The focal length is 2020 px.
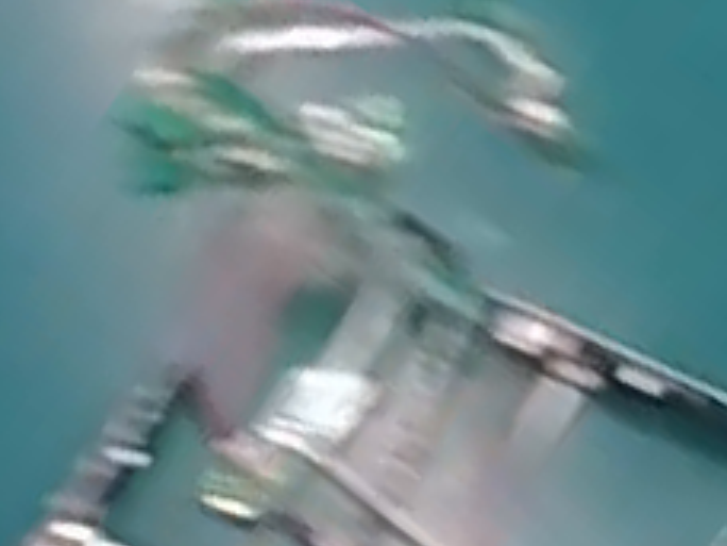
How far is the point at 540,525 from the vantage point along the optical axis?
20.71 inches

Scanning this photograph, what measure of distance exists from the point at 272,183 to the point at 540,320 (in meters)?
0.084

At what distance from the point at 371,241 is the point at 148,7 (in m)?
0.163

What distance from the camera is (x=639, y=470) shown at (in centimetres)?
53.4

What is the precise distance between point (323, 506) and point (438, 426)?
0.121ft

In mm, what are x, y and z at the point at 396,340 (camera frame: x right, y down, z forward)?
(9, 18, 540)

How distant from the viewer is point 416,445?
1.746 feet

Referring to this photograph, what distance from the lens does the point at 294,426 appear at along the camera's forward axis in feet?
1.741

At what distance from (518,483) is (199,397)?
86mm

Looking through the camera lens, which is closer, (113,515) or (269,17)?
(113,515)

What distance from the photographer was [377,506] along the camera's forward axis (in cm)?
52.9

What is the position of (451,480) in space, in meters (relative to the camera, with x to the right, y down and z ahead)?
(0.023, 0.054, 0.530)

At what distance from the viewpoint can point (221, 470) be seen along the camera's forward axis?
0.526m

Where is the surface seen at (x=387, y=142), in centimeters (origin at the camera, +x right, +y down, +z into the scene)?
(0.7, -3.7, 57.0)

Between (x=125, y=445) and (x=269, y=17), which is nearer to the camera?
(x=125, y=445)

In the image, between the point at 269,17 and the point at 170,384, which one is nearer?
the point at 170,384

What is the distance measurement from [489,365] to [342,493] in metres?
0.052

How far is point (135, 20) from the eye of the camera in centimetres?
66.8

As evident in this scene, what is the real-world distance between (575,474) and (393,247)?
76 mm

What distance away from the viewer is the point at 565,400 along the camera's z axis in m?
0.539

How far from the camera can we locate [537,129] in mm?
584
